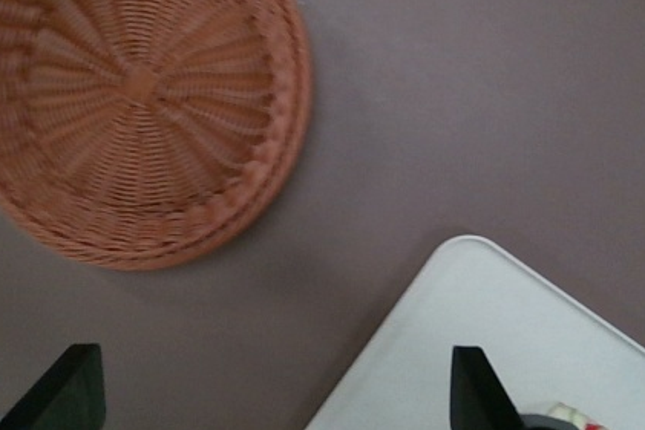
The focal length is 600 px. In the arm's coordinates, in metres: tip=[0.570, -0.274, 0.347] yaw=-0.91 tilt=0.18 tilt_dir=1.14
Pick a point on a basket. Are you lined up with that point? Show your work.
Basket: pixel (132, 68)
Going straight down, the gripper lands at: (344, 224)
Gap right in the image ~ -0.179 m
Gap up in the image ~ 0.135 m
Image right, in the arm's axes = (cos(yaw), sin(yaw)) = (cos(-0.91), sin(-0.91)) = (0.614, -0.790)
Image up, in the arm's axes = (-sin(yaw), cos(yaw)) = (0.790, 0.614)
Move = gap right * image right + gap up * image up = -0.179 * (0.614, -0.790) + 0.135 * (0.790, 0.614) = (-0.003, 0.224) m
Goal = tip + move = (0.570, -0.274) + (-0.003, 0.224) = (0.567, -0.050) m
Distance to move = sqrt((-0.003)**2 + 0.224**2) = 0.224 m
Lined up (within 0.02 m)? 0.224 >= 0.02, so no
